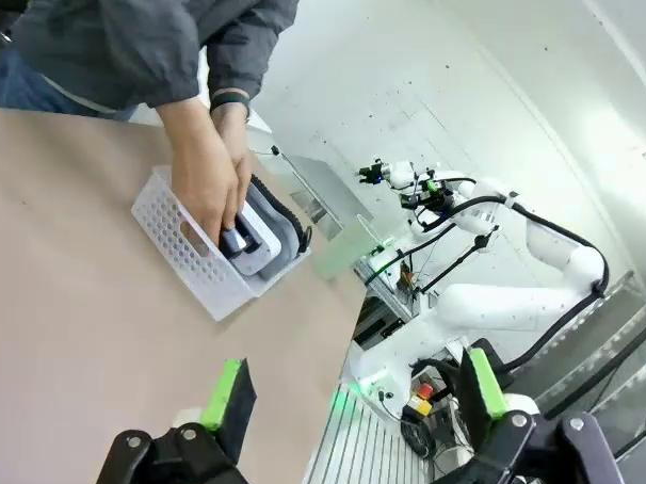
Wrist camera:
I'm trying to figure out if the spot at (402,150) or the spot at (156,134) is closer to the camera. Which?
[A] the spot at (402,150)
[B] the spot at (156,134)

B

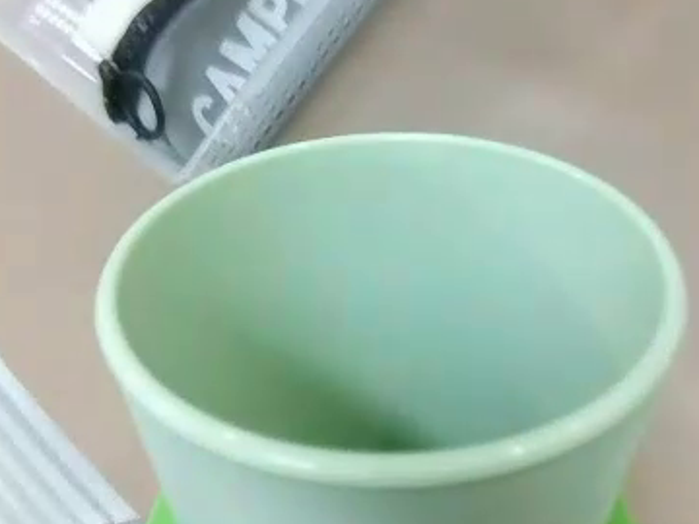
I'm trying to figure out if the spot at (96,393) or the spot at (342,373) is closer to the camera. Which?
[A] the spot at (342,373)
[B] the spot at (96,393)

A

